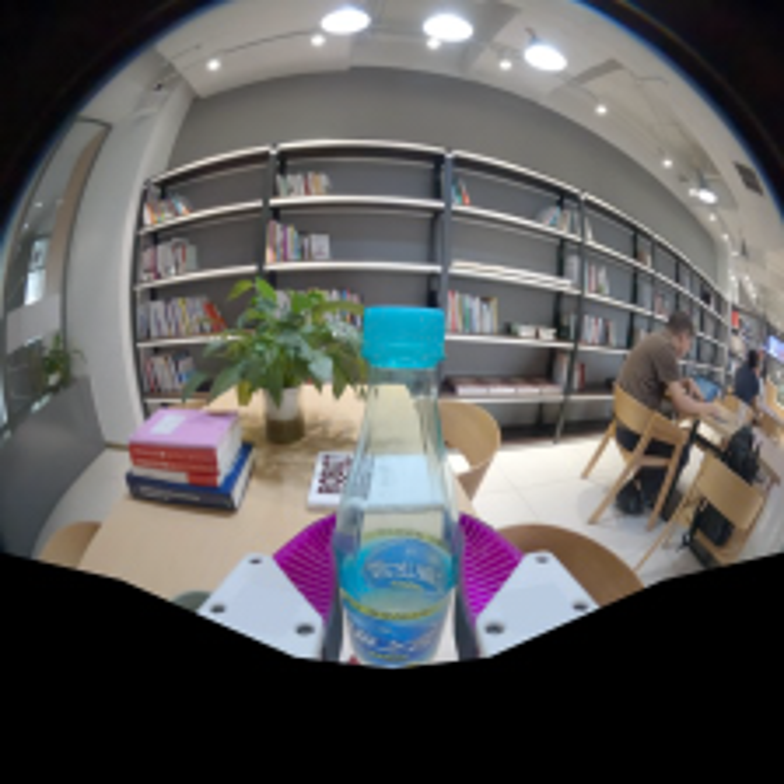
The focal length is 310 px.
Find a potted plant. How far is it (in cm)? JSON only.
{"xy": [281, 341], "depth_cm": 50.2}
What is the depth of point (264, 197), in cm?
140.7
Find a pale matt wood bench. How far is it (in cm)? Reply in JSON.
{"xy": [211, 526], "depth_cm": 38.0}
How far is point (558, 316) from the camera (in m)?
2.169
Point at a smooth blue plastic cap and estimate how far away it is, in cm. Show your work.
Position in the image: (404, 341)
Edge pixels: (404, 309), (404, 369)
Size in pixels = 369 - 309 = 60 px
True size ~ 2.1 cm
Distance = focal length * true size / size in pixels = 310 * 2.1 / 60 = 10.8 cm
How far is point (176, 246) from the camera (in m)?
1.488
